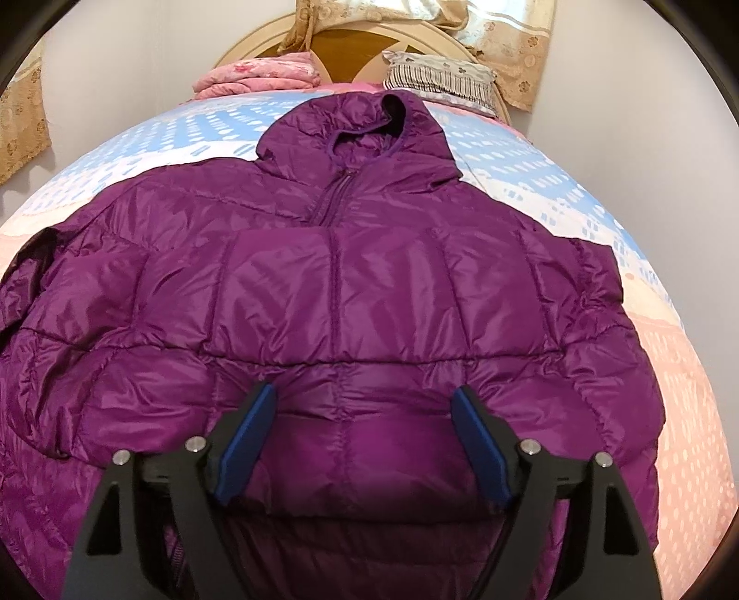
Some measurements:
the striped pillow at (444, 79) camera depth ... 0.952 metres.
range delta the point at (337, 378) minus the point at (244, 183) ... -0.092 metres.
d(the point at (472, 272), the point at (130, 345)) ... 0.180 metres.
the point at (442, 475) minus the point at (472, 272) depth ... -0.065 metres.
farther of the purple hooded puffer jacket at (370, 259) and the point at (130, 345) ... The purple hooded puffer jacket at (370, 259).
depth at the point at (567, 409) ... 0.103 metres.
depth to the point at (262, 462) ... 0.083 metres.
